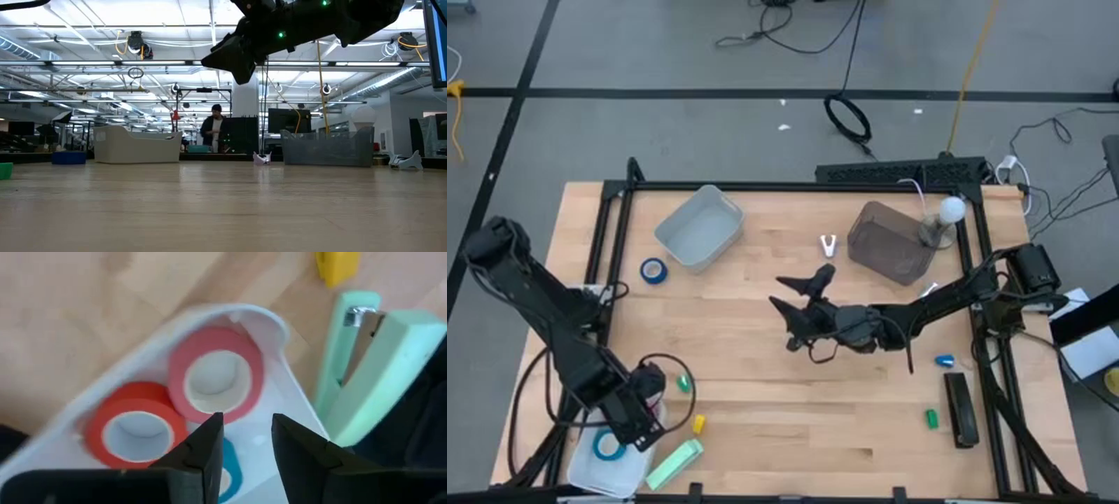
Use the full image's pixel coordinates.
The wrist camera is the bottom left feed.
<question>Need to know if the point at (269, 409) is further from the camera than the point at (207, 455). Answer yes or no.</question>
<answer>yes</answer>
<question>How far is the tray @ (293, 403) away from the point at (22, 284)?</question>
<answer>approx. 187 mm</answer>
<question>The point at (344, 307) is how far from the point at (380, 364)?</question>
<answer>approx. 50 mm</answer>
